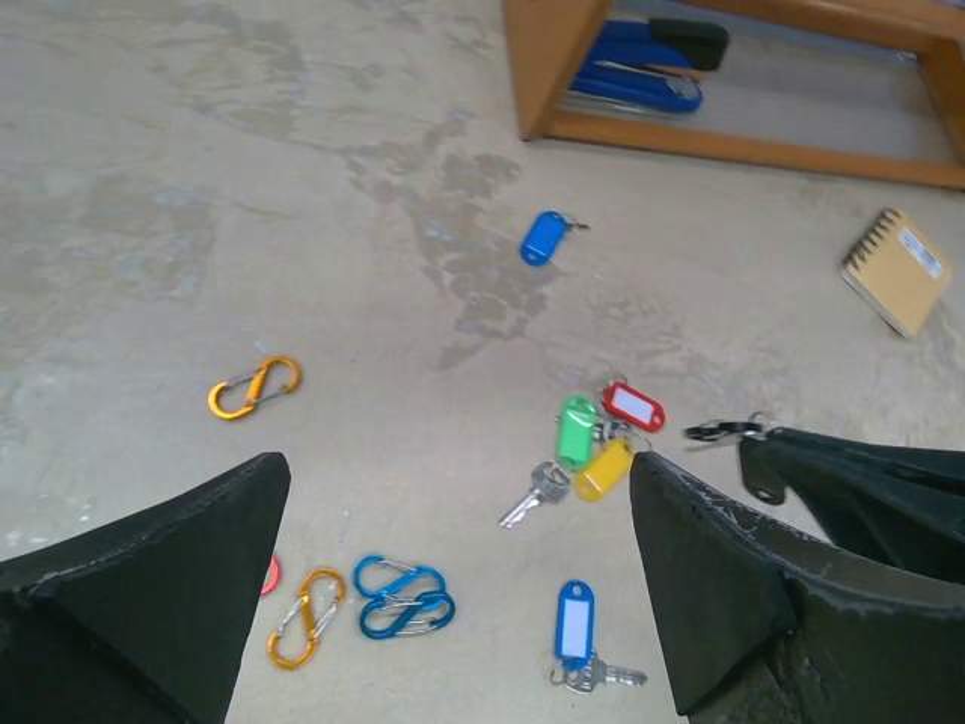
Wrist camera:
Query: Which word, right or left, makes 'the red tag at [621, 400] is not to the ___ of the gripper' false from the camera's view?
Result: right
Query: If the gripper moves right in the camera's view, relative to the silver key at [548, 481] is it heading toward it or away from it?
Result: toward it
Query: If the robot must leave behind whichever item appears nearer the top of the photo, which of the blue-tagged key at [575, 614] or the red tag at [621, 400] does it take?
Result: the blue-tagged key
